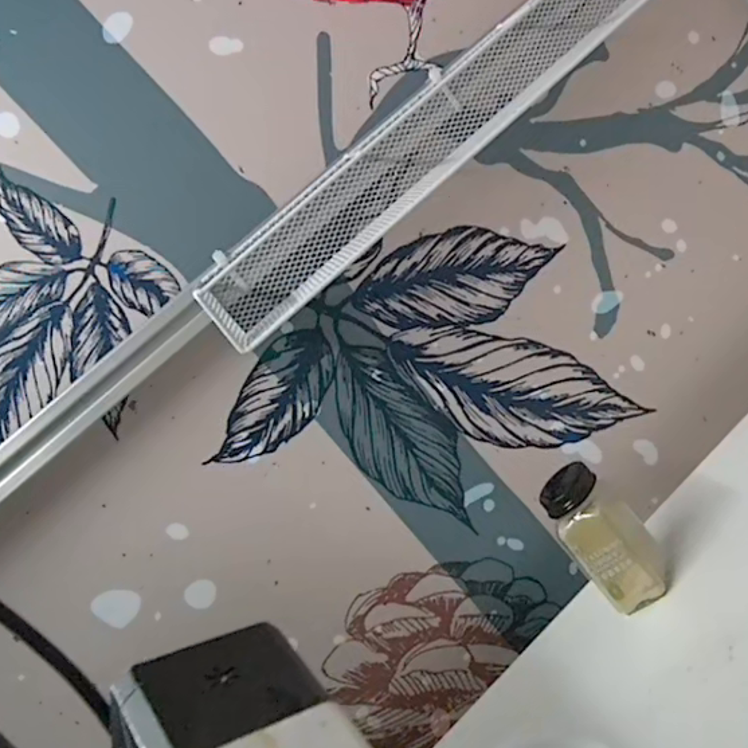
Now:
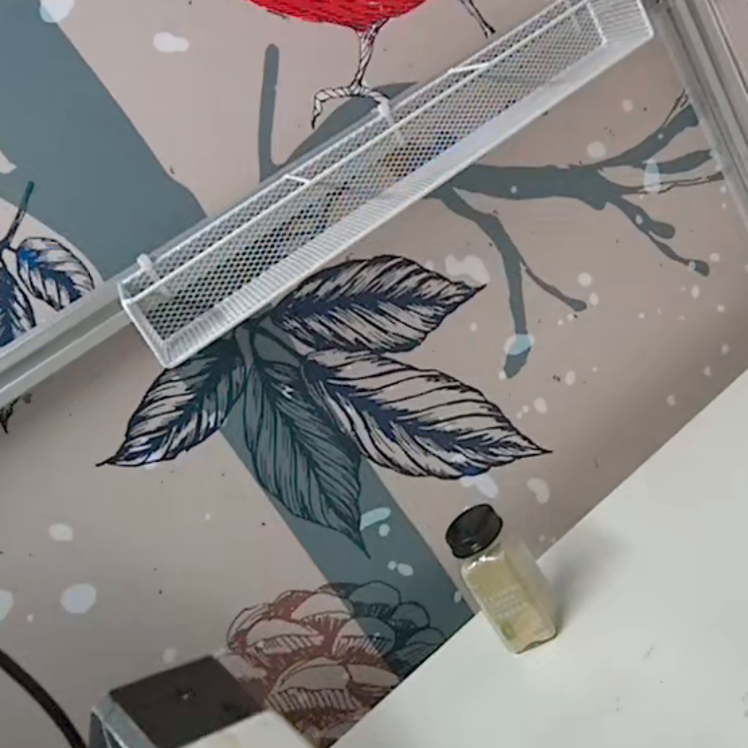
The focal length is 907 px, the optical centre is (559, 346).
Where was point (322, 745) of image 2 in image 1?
[446, 729]
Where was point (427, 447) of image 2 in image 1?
[524, 418]
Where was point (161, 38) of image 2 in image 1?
[217, 42]
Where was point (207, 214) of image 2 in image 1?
[276, 206]
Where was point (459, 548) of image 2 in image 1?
[554, 509]
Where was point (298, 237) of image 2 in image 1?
[366, 216]
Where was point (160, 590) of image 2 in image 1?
[276, 581]
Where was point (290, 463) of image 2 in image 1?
[388, 446]
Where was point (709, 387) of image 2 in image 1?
out of view
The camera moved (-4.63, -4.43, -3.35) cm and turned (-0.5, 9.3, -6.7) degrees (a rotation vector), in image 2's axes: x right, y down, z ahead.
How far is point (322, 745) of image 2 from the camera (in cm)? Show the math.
Match in image 1: (446, 729)
Lens distortion: small, but non-square pixels can throw off triangulation
Estimated depth: about 79.5 cm
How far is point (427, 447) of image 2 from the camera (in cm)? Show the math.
Match in image 1: (524, 418)
Lens distortion: small
Without the rotation = (524, 418) rotated by (0.5, -9.3, 6.7) degrees = (367, 398)
Shift in x = 367 - 427 = -60 px
Pixels from centre = 367 - 559 = -192 px
Depth = (focal length * move right - pixels from centre * move ahead) / shift = (907 * (-4.63) - (-192) * (-3.35)) / (-60) = (-4199.41 - 643.2) / (-60) = -4842.61 / (-60) = 80.7 cm
